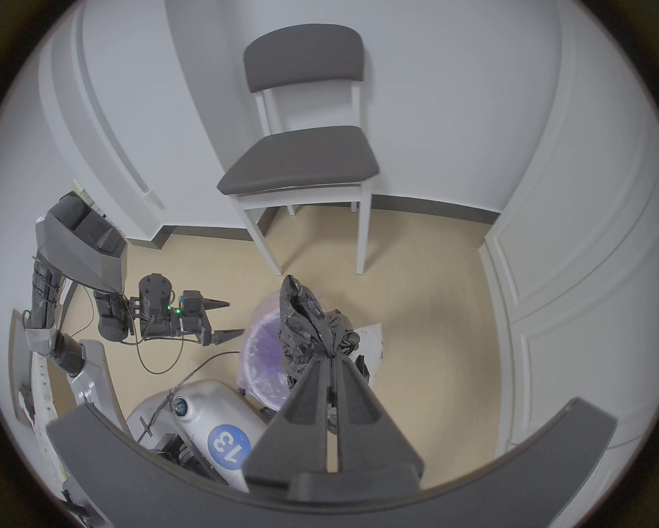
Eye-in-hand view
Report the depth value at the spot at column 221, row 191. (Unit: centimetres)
38 centimetres
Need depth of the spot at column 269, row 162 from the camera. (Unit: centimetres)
40 centimetres
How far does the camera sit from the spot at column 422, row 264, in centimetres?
70 centimetres
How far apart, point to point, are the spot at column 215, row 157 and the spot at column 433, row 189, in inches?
36 inches
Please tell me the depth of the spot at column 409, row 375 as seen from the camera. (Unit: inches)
19 inches
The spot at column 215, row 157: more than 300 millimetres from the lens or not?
Yes
